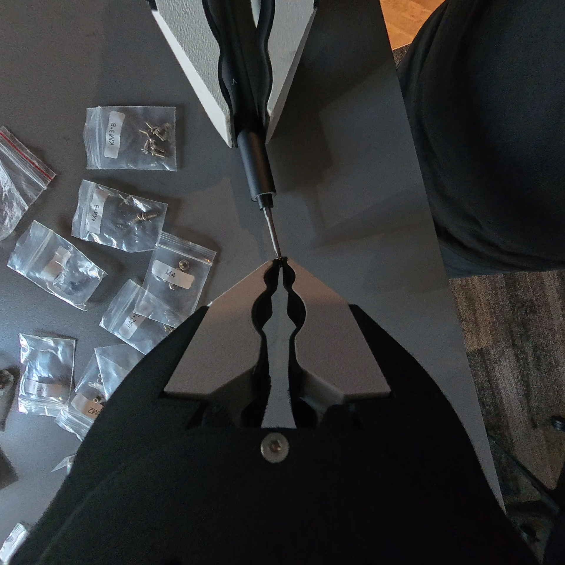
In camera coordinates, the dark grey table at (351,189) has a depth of 6 inches.
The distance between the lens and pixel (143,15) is 6 inches.
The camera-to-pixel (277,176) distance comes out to 6 inches.
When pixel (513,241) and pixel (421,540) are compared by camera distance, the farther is pixel (513,241).
